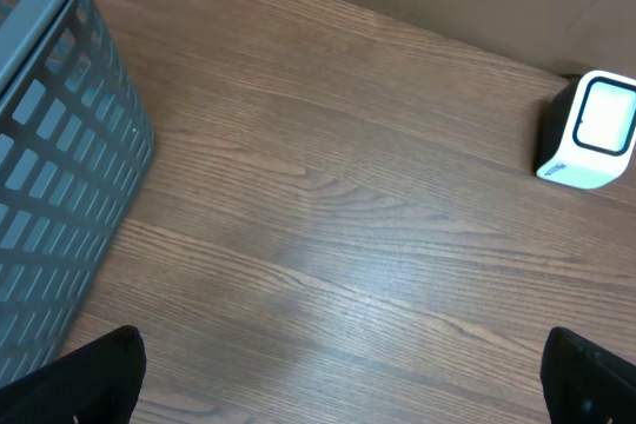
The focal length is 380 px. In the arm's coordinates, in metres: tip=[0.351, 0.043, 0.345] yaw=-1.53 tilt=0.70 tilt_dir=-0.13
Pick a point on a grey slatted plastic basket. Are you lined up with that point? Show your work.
Grey slatted plastic basket: pixel (57, 147)
Going straight down, the gripper lands at: (293, 314)
Error right in the image ≈ -0.169 m
Error up in the image ≈ 0.113 m
Image right, in the arm's axes = (cos(yaw), sin(yaw)) = (cos(-1.53), sin(-1.53)) = (0.041, -0.999)
Image up, in the arm's axes = (-sin(yaw), cos(yaw)) = (0.999, 0.041)
Move = error right × image right + error up × image up = -0.169 × (0.041, -0.999) + 0.113 × (0.999, 0.041) = (0.106, 0.173) m
Goal = tip + move = (0.351, 0.043) + (0.106, 0.173) = (0.457, 0.216) m
Length of the move = √(0.106² + 0.173²) = 0.203 m
Lined up (within 0.02 m)? 0.203 ≥ 0.02, so no
